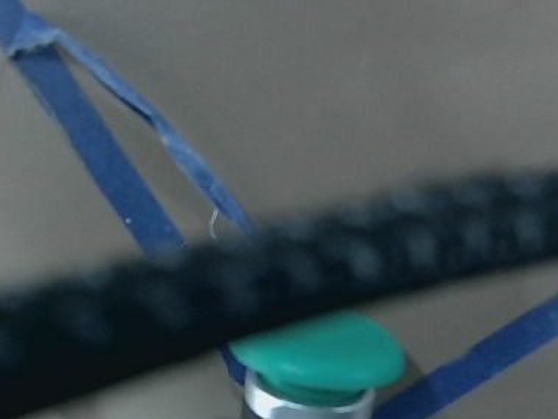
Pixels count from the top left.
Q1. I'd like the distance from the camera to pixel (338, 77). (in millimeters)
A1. Maybe 167 mm.

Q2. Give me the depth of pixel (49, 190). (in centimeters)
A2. Pixel (49, 190) sits about 16.5 cm away.

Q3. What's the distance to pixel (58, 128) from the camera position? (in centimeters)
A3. Close to 16.4 cm.

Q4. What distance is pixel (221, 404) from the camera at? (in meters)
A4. Around 0.174 m.

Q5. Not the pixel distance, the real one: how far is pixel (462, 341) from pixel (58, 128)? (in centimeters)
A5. Around 11.4 cm.

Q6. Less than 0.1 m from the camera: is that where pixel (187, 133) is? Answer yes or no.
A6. No

